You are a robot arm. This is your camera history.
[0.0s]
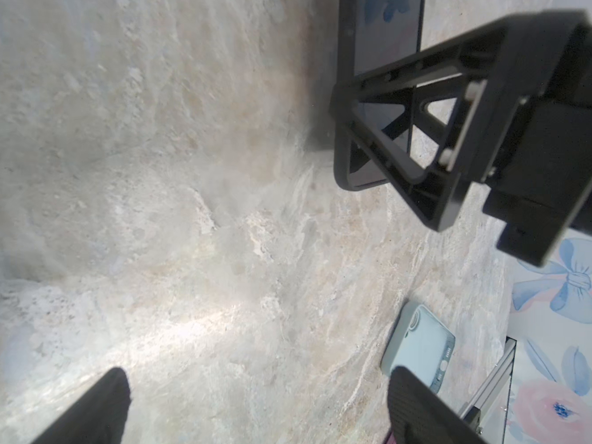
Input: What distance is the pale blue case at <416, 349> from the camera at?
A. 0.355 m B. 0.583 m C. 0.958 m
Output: A
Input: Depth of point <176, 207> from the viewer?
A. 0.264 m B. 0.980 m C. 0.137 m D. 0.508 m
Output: C
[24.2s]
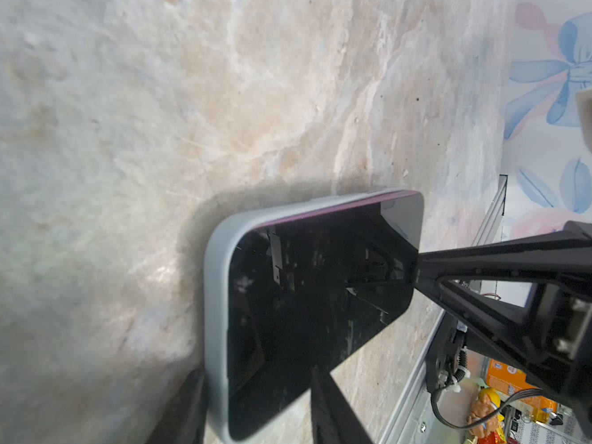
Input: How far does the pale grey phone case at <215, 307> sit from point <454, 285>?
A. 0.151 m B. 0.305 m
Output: A
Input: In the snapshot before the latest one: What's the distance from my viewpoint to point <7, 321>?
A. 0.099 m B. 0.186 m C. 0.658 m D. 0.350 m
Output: A
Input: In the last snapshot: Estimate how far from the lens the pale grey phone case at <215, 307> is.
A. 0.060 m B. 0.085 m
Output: B
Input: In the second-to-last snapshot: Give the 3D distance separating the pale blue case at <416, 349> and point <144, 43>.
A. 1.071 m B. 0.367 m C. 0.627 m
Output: B
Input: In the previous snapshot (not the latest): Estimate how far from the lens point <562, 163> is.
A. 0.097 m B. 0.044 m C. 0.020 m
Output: A
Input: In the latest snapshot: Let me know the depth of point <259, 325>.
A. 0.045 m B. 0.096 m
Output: B
